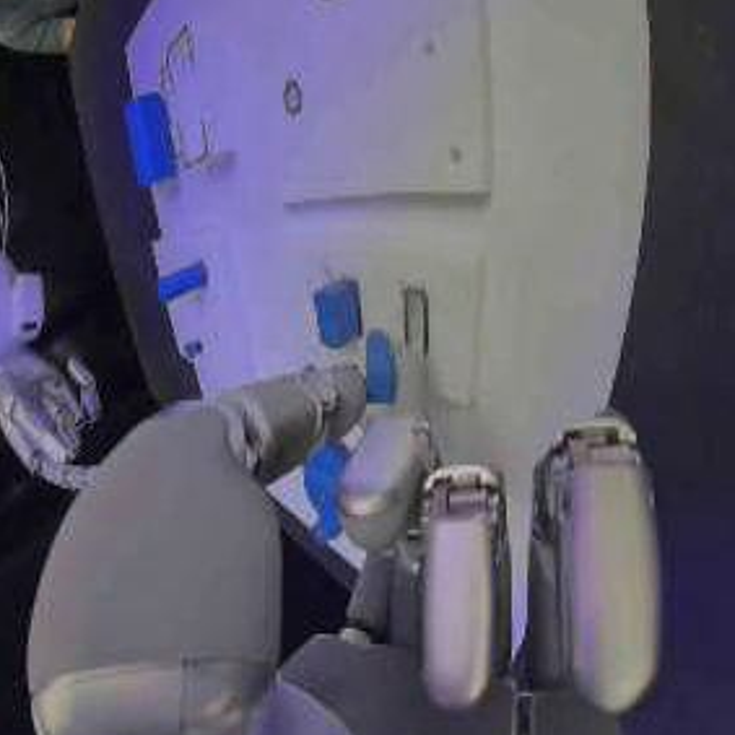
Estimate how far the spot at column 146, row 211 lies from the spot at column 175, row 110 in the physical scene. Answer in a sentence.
A string stretched from the spot at column 175, row 110 to the spot at column 146, row 211 would measure 0.170 m.
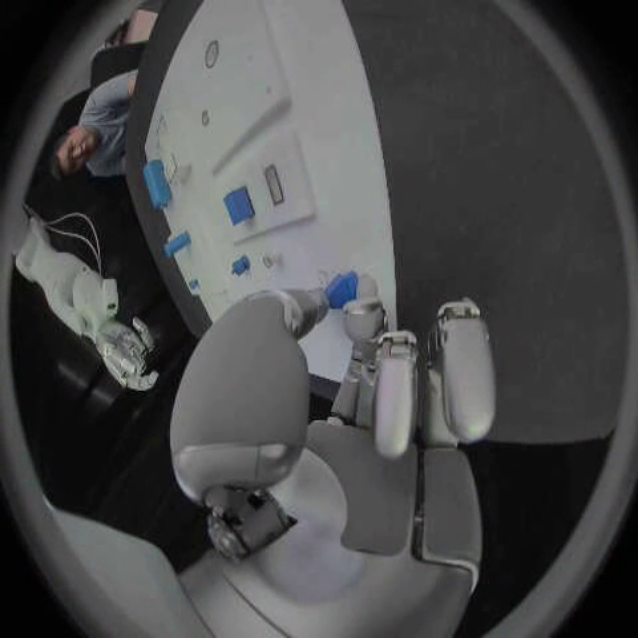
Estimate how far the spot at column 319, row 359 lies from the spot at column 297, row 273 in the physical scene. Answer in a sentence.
A string stretched from the spot at column 297, row 273 to the spot at column 319, row 359 would measure 0.100 m.
